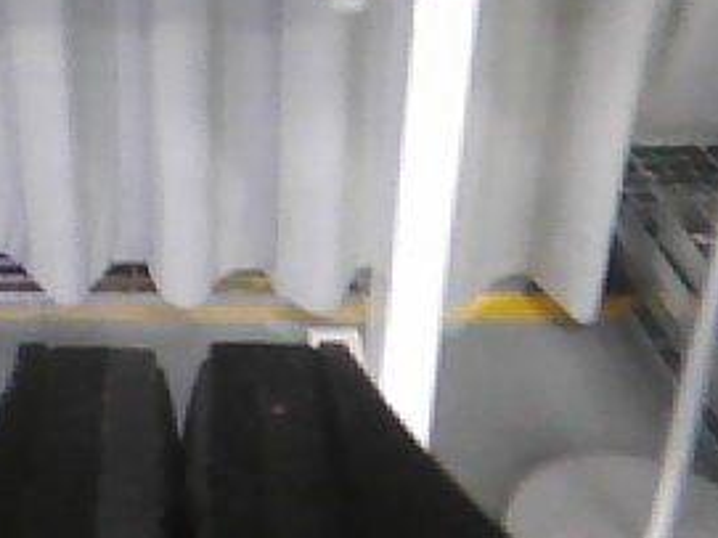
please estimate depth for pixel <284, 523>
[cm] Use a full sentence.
The z-distance from the camera to pixel <284, 523> is 9.1cm.

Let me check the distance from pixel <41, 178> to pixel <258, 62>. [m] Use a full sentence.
The direct distance between pixel <41, 178> and pixel <258, 62> works out to 0.289m.

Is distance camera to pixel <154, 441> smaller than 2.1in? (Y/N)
N

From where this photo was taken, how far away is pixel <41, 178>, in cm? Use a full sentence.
The depth of pixel <41, 178> is 149.9cm.

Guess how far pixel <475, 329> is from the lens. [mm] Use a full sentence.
The camera sees pixel <475, 329> at a depth of 1678mm.

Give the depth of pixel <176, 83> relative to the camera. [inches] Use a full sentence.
Relative to the camera, pixel <176, 83> sits at a depth of 57.1in.

